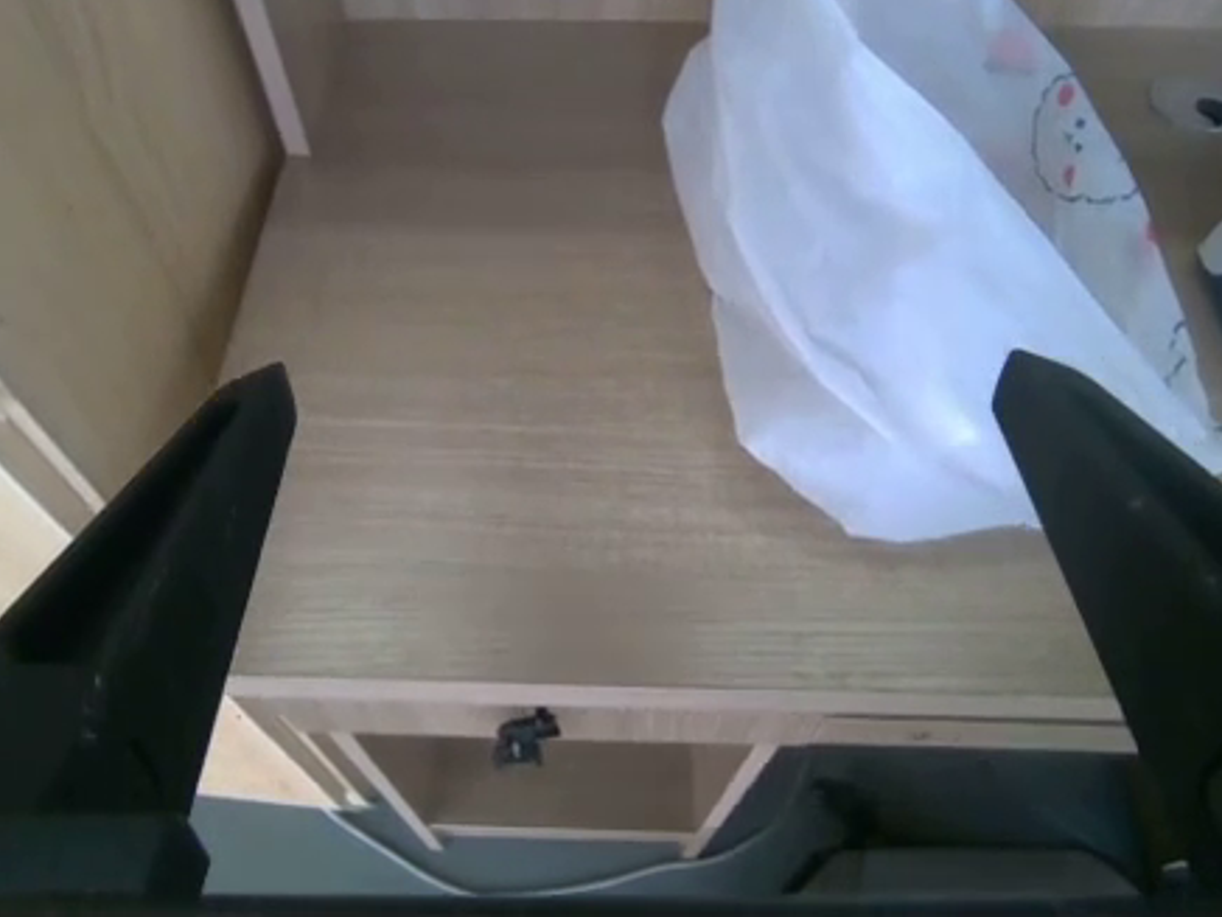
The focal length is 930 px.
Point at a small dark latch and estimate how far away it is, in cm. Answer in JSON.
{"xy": [533, 730], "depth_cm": 43.4}
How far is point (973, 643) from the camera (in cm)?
40.6
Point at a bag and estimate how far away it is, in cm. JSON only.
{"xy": [912, 203], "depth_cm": 38.1}
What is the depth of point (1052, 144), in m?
0.502
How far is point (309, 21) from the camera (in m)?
0.570
